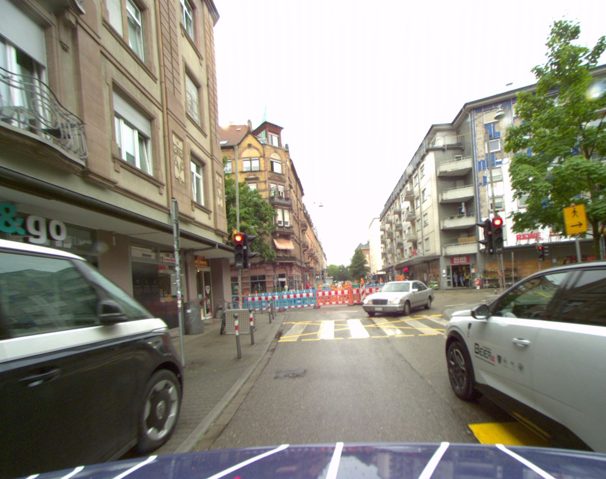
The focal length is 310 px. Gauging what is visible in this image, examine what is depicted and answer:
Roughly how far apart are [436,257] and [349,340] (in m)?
25.7

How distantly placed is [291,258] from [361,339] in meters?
30.5

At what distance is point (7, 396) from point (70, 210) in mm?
4999

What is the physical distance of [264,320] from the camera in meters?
14.7

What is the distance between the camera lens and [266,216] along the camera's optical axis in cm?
3350

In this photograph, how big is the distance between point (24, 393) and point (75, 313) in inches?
27.9

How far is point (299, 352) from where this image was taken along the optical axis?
728cm

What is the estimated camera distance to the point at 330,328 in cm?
1079

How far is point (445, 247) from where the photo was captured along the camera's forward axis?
30.8 metres

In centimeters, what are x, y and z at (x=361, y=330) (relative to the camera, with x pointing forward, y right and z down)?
(984, 197, 302)

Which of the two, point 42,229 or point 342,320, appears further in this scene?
point 342,320

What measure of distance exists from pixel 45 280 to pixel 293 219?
40765 mm

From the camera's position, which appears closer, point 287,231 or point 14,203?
point 14,203

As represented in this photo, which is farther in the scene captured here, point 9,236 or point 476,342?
point 9,236

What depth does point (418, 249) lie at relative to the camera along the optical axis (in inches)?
1483

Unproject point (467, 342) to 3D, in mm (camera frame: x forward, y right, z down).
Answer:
(3163, 1850, 1139)

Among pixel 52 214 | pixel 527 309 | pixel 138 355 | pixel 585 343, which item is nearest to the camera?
pixel 585 343

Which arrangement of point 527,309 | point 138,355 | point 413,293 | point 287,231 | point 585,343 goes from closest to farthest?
1. point 585,343
2. point 527,309
3. point 138,355
4. point 413,293
5. point 287,231

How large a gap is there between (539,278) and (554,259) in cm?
270

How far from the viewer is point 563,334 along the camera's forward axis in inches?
76.3

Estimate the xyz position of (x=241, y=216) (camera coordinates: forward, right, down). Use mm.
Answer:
(33854, -6043, -2110)

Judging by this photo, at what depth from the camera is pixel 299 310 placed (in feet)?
63.8

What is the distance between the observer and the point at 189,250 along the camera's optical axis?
37.3ft
